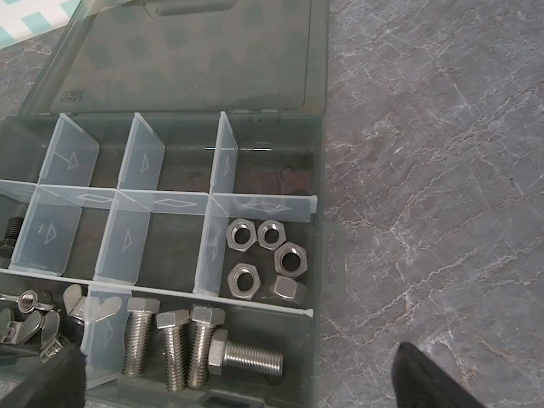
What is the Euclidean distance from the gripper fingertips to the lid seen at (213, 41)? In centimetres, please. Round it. 32cm
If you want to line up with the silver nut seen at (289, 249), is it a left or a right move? Right
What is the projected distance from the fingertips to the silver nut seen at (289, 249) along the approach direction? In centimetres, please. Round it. 13cm
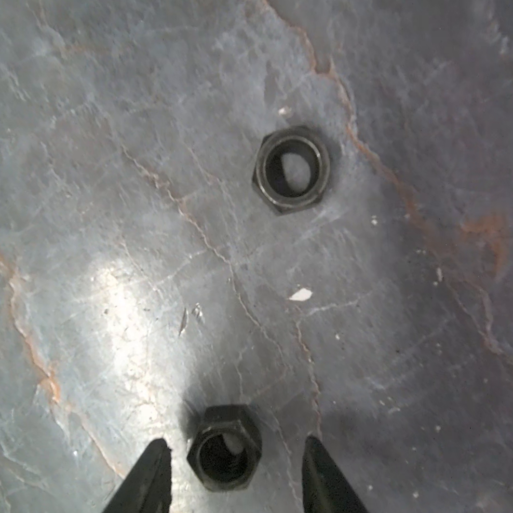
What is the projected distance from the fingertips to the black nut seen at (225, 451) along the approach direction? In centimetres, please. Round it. 1cm
